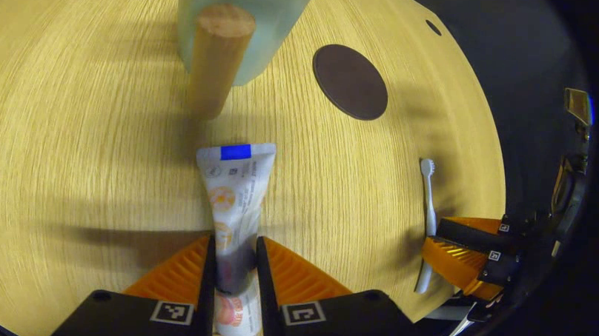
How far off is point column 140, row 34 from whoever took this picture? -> Approximately 142 mm.
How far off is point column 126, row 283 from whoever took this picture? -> Approximately 114 mm.
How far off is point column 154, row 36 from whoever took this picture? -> Approximately 148 mm.
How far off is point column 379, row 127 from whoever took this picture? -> Approximately 233 mm.
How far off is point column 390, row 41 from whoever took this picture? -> Approximately 300 mm.
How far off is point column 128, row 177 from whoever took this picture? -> Approximately 127 mm.
